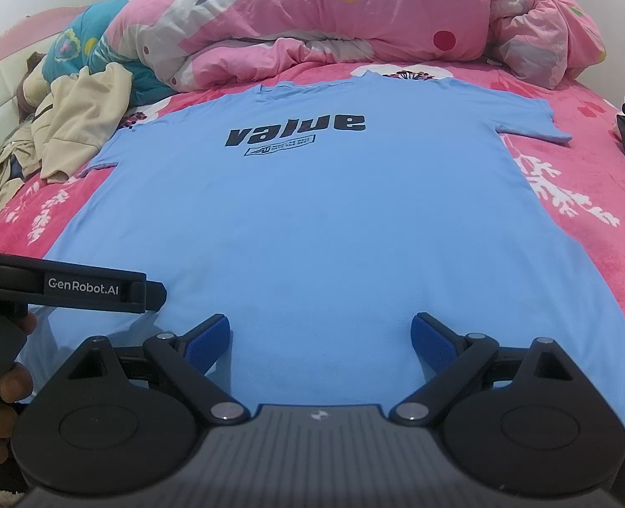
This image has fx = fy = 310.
How far into the scene is the rumpled pink quilt seen at (335, 29), counting from the camera?
About 20.5 inches.

Tell me the distance from the viewpoint to the light blue T-shirt seen at (314, 222).
About 8.3 inches.

Where along the depth axis is the spot at (215, 11), counting from the camera?
About 18.3 inches.

What is the depth value of the spot at (381, 399)?
About 4.8 inches.

